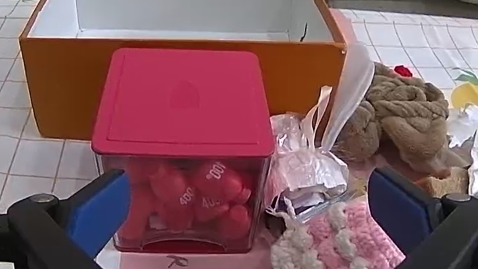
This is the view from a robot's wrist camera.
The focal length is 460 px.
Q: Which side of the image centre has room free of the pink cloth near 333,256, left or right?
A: left
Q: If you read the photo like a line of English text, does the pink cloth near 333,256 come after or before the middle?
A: after
